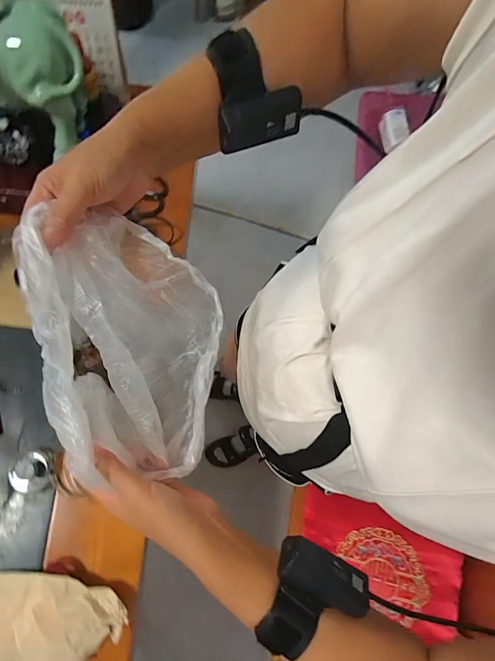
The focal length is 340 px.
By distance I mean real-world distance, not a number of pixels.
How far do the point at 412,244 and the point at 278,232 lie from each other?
1495 mm

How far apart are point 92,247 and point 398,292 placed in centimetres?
24.8

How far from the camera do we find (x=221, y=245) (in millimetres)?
1727

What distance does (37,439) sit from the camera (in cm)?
55.3

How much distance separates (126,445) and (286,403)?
164 millimetres

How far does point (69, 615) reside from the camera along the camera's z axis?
43.8 centimetres

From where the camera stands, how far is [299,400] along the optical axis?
0.34 meters

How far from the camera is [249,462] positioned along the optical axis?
1.24 metres

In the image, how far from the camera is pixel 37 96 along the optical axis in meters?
0.56

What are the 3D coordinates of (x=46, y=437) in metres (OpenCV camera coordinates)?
(-0.373, 0.201, 0.562)

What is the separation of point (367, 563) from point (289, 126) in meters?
0.92

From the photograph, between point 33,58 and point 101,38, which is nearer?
point 33,58

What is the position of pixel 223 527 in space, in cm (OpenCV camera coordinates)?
(-2.2, 17.7, 27.6)

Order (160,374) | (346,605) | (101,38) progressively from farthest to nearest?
1. (101,38)
2. (160,374)
3. (346,605)

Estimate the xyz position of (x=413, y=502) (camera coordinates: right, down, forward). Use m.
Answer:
(0.116, 0.126, 0.244)

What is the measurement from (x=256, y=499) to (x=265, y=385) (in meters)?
0.95

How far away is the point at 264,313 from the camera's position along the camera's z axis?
392 millimetres

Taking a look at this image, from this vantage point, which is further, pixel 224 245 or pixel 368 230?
pixel 224 245

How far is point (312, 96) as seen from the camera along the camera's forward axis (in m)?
0.38

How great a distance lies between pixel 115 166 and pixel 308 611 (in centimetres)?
40.0

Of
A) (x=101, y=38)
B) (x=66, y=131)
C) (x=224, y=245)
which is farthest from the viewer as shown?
(x=224, y=245)

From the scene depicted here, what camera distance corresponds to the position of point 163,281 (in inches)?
13.14

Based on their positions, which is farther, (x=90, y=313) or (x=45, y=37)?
(x=45, y=37)
